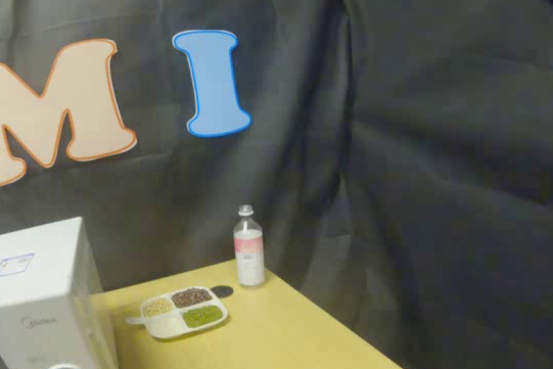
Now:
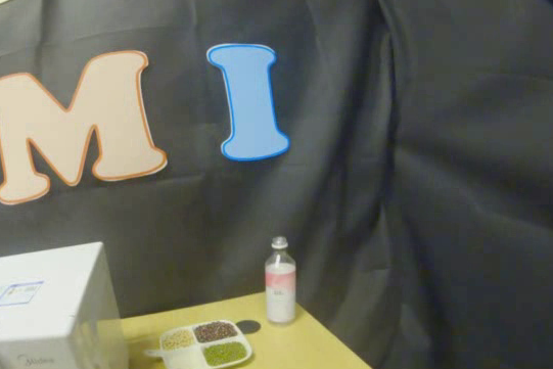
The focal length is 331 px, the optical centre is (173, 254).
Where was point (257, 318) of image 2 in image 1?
[229, 283]
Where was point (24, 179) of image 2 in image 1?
[1, 164]
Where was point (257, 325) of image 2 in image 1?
[230, 290]
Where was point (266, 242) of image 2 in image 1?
[233, 211]
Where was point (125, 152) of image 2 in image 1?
[97, 134]
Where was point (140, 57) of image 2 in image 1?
[109, 45]
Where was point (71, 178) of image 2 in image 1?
[46, 160]
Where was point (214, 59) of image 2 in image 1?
[179, 45]
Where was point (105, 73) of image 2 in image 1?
[76, 60]
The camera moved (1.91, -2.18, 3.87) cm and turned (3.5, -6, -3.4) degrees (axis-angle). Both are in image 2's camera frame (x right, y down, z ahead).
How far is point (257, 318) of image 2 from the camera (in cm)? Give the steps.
Same point in image 1: (229, 283)
Lens distortion: too large to triangulate
Estimated depth ≈ 66.0 cm
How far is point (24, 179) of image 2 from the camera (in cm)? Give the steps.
Same point in image 1: (1, 164)
Lens distortion: too large to triangulate
Estimated depth ≈ 60.5 cm
